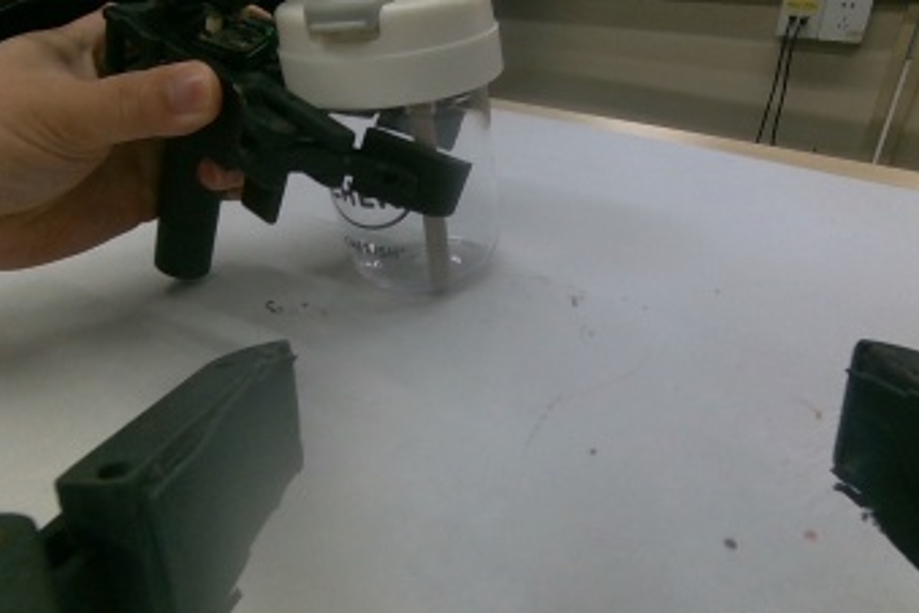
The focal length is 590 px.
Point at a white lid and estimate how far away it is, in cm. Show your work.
Location: (372, 52)
Edge pixels: (280, 54), (500, 54)
Size in pixels = 500 - 280 = 220 px
Real size: about 7.6 cm
Depth = focal length * real size / size in pixels = 590 * 7.6 / 220 = 20.4 cm
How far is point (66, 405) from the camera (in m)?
0.21
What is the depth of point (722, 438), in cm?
18.7
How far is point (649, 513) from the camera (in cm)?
16.4
